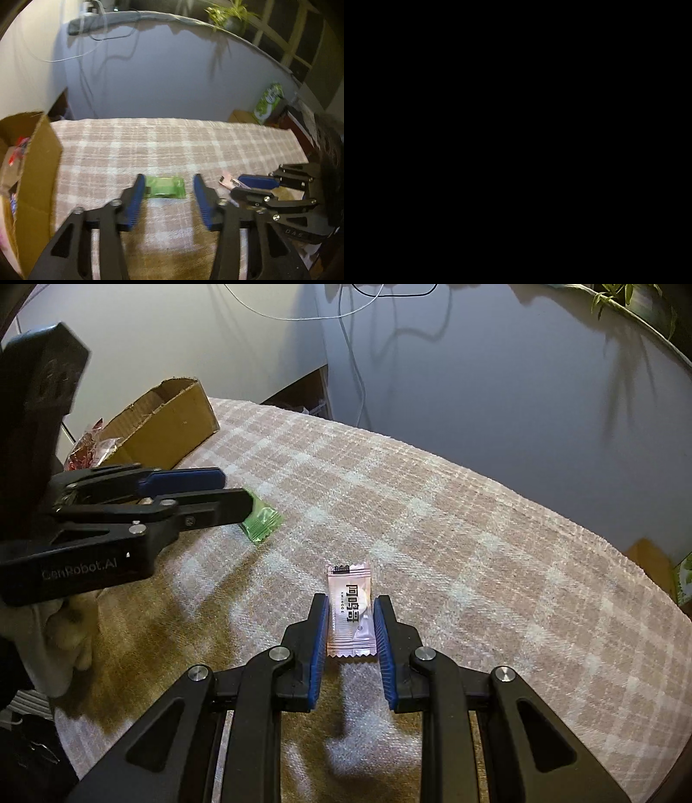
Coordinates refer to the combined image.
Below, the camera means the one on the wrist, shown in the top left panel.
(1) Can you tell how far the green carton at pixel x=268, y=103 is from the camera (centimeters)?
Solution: 63.8
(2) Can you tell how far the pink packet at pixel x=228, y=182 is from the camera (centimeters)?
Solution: 16.2
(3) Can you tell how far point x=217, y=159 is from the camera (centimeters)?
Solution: 18.3
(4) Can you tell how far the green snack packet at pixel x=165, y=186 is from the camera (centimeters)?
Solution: 14.3
